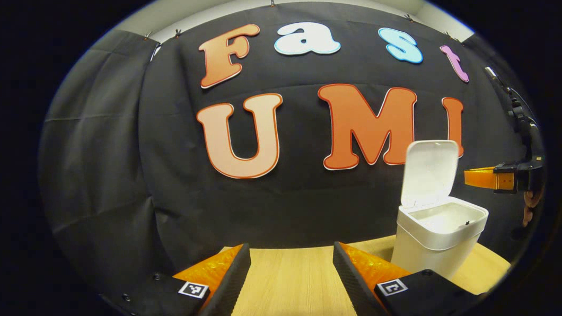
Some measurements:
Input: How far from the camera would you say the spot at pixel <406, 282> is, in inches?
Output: 2 inches.
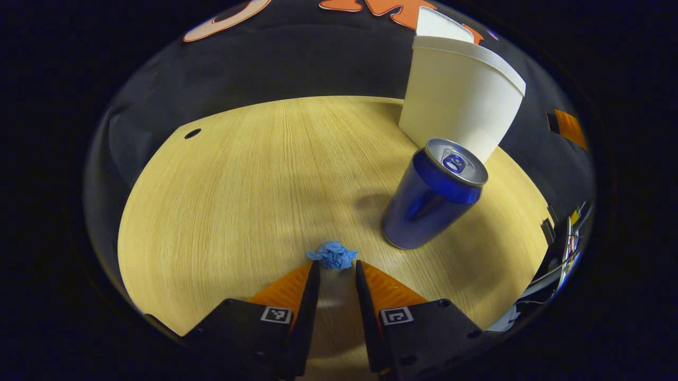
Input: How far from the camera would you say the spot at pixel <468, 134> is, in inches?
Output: 8 inches.
